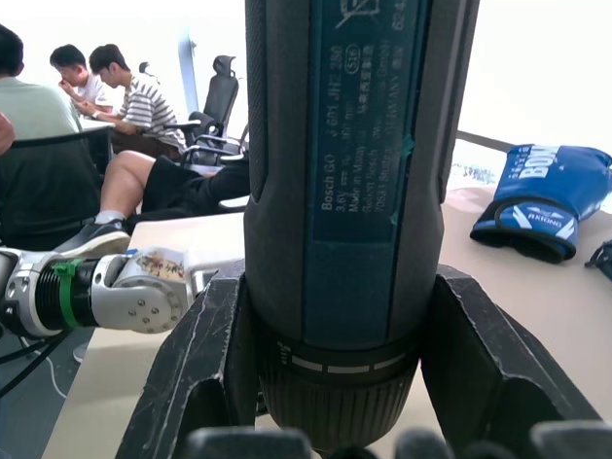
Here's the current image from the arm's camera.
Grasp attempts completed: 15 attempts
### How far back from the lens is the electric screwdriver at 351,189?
0.059 meters

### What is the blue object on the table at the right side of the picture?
A boxing glove.

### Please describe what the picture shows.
A gripper holds a dark Bosch power tool upright in the foreground above a light-coloured table, with a blue boxing glove to the right, part of a robot arm to the left, and several people seated in the background.

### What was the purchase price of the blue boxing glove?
The price of the blue boxing glove cannot be determined from the photo.

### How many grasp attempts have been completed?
A total of 15 grasp attempts have been completed.

